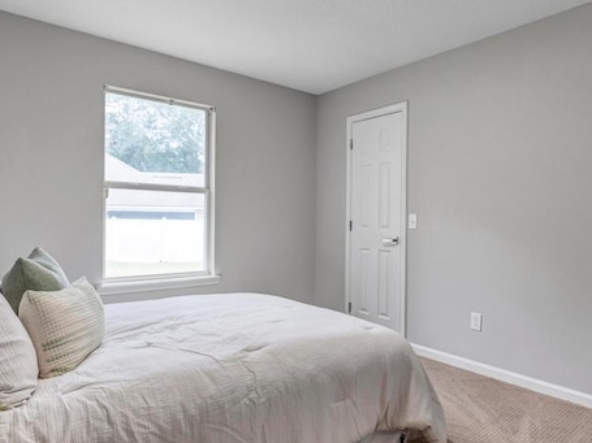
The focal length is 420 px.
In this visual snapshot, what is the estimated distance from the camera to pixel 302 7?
8.80ft

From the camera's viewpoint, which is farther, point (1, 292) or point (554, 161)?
point (554, 161)

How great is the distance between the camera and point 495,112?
2935mm

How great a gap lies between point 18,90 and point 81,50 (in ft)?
1.69

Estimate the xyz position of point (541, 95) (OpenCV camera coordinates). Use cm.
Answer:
(164, -84, 267)

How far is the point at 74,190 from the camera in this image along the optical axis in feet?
10.6

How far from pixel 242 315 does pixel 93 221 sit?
1.74 metres

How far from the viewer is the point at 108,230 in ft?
11.2

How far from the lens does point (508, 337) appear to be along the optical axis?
9.24ft

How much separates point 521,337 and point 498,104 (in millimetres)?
1650

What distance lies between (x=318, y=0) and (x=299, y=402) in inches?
89.5

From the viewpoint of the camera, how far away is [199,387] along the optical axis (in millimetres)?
1418

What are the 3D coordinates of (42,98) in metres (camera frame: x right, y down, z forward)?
(-1.73, -0.85, 3.11)

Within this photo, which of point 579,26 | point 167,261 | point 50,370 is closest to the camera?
point 50,370

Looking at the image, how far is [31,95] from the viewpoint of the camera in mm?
3077

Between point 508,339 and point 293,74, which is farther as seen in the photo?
point 293,74

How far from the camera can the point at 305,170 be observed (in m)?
4.47

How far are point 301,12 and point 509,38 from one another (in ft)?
4.81

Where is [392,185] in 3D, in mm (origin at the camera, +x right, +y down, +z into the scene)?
(865, -323, 3683)

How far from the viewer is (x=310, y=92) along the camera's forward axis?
14.7 ft

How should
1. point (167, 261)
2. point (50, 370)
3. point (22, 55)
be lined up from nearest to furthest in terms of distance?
point (50, 370), point (22, 55), point (167, 261)

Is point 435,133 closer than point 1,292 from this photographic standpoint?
No

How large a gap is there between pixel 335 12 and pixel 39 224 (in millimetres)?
2458
